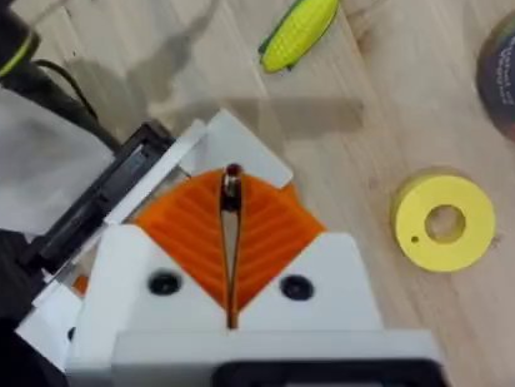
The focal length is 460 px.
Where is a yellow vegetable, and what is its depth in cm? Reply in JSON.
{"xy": [303, 23], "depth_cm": 38.1}
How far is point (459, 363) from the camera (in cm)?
44.1
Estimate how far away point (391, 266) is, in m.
0.433
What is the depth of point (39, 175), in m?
0.206
